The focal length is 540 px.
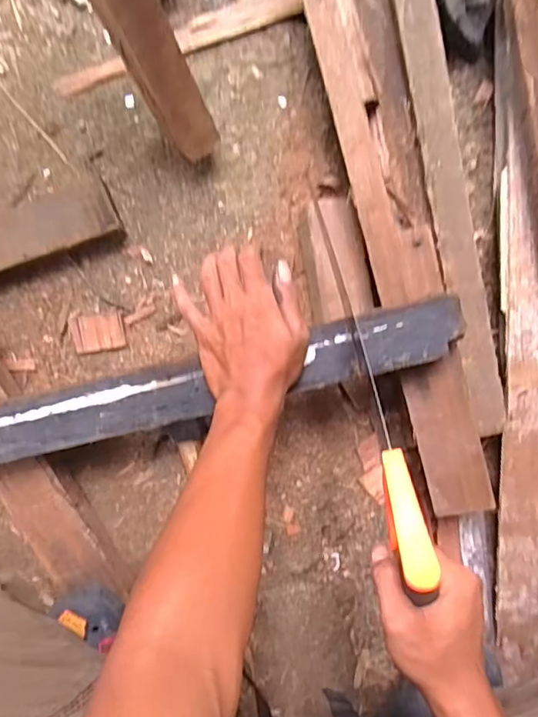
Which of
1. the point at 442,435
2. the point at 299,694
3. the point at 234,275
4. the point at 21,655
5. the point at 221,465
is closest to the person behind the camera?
the point at 21,655

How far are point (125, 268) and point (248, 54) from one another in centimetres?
25.8

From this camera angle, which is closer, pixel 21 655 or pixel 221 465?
pixel 21 655

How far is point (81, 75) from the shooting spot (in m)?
0.62

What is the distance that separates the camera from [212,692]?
247 mm

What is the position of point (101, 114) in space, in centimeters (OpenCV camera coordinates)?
(-17.5, -24.9, 61.5)

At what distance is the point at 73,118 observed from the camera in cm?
61.4

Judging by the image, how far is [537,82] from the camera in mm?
544

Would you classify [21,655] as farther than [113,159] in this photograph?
No

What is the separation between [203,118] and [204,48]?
116 millimetres

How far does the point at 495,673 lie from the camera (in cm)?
55.1

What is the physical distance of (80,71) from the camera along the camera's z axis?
0.62 meters

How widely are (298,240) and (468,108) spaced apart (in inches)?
9.02

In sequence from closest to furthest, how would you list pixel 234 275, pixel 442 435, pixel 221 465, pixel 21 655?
1. pixel 21 655
2. pixel 221 465
3. pixel 234 275
4. pixel 442 435

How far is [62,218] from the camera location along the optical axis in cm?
56.8

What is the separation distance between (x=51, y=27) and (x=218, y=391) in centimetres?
43.1

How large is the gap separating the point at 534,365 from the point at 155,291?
41.3cm

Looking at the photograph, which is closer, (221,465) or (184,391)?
(221,465)

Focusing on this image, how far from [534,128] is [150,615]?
540 millimetres

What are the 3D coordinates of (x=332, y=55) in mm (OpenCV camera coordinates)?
(60, -273, 550)

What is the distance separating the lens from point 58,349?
0.61 metres

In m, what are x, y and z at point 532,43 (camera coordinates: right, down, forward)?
(0.244, -0.284, 0.551)

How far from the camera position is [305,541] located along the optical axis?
0.61 meters
